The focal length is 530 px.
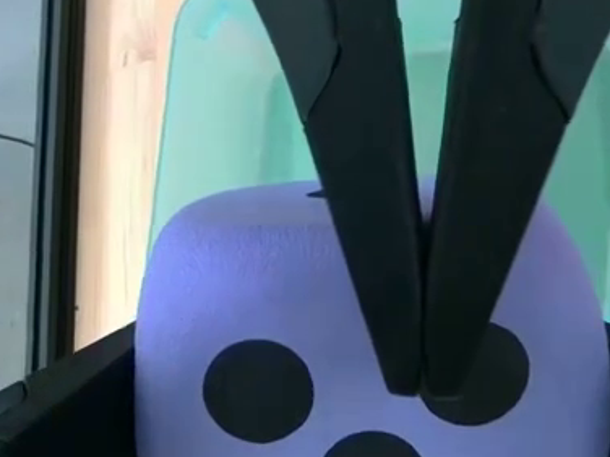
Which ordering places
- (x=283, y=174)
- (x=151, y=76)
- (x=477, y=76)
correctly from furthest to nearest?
(x=151, y=76)
(x=283, y=174)
(x=477, y=76)

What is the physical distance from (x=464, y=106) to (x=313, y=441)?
0.166ft

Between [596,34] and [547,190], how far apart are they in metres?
0.17

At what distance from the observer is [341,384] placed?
0.246ft

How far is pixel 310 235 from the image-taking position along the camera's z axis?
78mm

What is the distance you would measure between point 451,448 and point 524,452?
11 mm

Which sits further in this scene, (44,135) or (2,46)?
(2,46)

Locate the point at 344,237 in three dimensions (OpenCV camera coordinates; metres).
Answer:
(0.005, 0.001, 0.071)

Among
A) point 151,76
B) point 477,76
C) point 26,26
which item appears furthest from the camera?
point 26,26

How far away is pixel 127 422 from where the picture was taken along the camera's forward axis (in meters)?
0.09

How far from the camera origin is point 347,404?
0.07 m

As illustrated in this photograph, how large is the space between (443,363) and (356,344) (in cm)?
1.2

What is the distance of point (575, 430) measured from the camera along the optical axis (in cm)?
7.6

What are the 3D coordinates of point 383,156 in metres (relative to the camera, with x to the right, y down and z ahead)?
(0.010, -0.009, 0.069)

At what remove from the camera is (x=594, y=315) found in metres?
0.08

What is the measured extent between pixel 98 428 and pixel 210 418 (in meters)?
0.02

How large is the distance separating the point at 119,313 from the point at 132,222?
0.06 meters

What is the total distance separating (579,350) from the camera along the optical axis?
7.6cm

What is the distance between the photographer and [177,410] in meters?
0.08

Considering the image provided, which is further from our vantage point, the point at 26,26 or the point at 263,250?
the point at 26,26

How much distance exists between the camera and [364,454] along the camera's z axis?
7.5 cm

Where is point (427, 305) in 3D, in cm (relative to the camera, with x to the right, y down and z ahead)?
(1.7, 1.0, 7.1)

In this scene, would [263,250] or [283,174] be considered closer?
[263,250]
